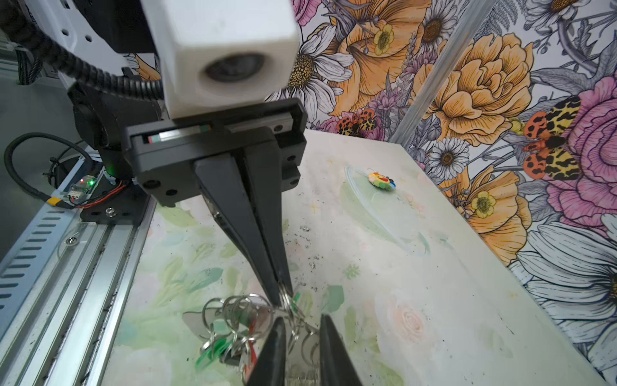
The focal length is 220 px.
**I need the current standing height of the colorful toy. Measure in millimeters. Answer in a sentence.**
It's 21 millimeters tall.

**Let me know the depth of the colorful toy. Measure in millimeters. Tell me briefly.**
545 millimeters from the camera.

